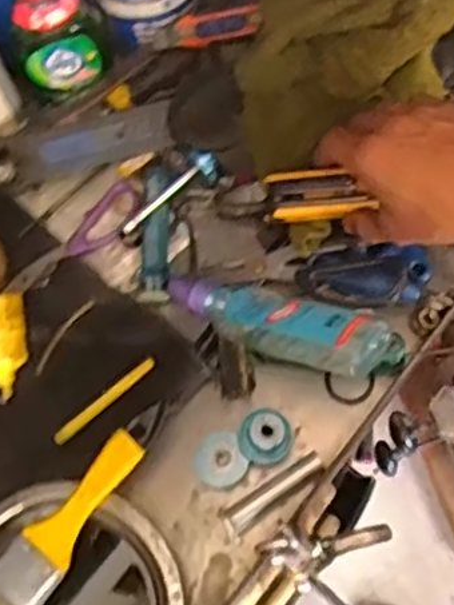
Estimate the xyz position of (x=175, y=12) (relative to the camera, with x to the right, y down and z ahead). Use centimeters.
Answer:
(-4.4, -23.9, 61.6)

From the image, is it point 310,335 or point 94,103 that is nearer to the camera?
point 310,335

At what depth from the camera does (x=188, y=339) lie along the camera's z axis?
22.98 inches

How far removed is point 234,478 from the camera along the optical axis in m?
0.542

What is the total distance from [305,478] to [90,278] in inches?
8.48

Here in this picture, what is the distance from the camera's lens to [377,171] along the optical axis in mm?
459

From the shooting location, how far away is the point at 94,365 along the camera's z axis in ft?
1.880

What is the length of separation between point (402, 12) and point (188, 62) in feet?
0.635

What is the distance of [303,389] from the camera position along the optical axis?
565mm

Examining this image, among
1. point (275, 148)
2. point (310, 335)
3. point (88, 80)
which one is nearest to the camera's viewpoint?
point (310, 335)

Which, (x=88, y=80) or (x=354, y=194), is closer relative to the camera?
(x=354, y=194)

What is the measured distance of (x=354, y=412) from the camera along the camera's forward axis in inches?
21.73

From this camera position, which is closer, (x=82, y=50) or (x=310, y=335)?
(x=310, y=335)

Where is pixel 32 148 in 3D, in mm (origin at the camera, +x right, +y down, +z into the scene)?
(-150, -120, 603)

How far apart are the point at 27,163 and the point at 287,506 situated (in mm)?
320

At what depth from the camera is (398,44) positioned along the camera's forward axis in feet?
1.681

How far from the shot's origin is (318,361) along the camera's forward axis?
51.9 cm

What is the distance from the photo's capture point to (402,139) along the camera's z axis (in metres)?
0.454

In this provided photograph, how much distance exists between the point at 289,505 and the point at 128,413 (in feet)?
0.421

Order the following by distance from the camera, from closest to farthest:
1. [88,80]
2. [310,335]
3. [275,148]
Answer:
[310,335]
[275,148]
[88,80]

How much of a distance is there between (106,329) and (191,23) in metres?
0.252

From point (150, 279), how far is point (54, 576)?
0.657ft

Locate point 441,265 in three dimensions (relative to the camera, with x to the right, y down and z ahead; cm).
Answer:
(16.2, -2.8, 57.3)
